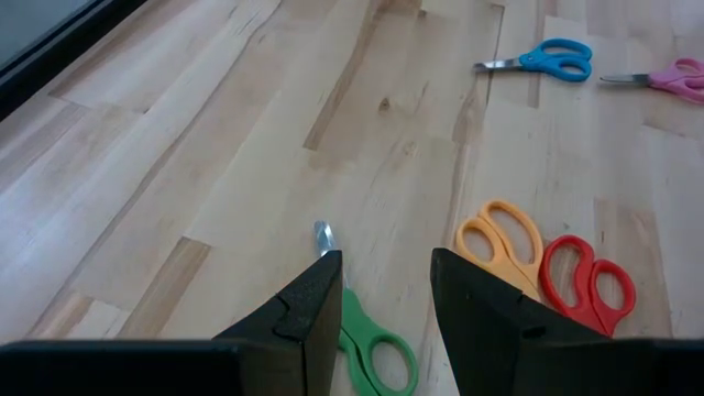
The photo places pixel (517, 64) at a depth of 33.5 cm.
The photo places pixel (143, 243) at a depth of 23.1 cm.
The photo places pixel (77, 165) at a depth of 26.1 cm.
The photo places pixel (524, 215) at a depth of 24.9 cm.
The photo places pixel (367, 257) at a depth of 23.2 cm.
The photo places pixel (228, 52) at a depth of 33.6 cm.
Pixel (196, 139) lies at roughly 27.9 cm from the camera.
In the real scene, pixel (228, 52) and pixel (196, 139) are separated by 10.9 cm, point to point.
